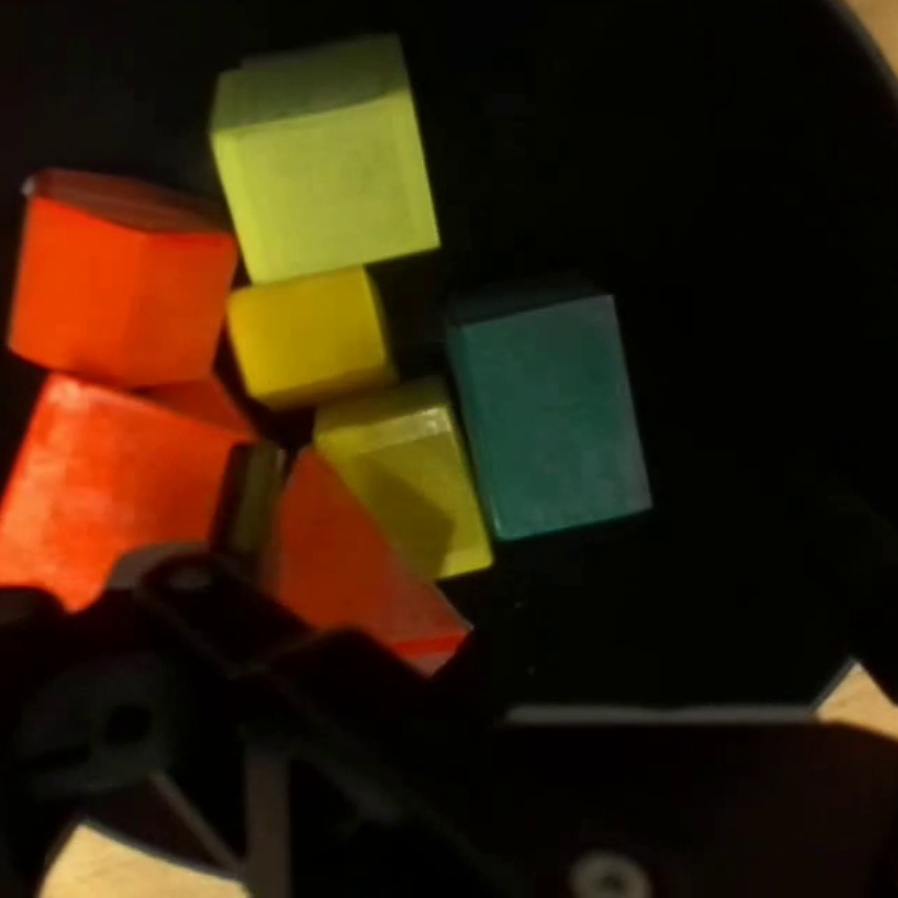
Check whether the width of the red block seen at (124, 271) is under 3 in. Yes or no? Yes.
